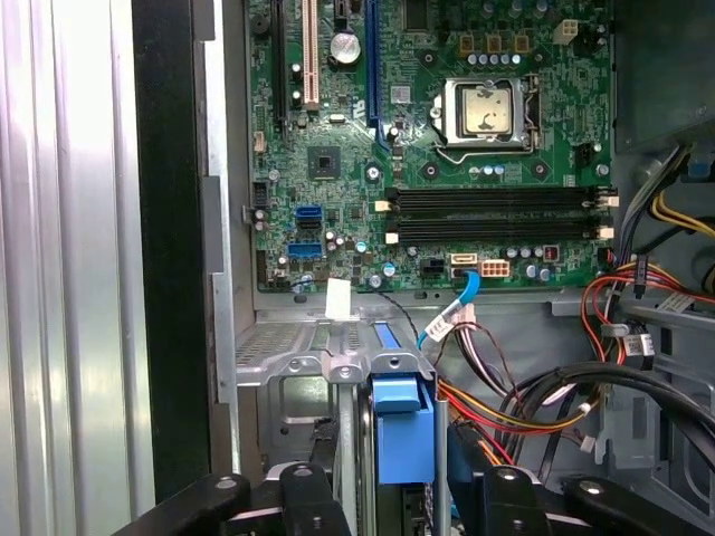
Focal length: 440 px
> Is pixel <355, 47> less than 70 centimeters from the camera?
Yes
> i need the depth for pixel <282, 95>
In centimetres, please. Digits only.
28.3
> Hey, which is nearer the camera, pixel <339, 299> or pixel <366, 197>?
pixel <339, 299>
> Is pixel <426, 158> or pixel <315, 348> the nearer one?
pixel <315, 348>
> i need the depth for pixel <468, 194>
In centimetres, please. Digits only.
29.3
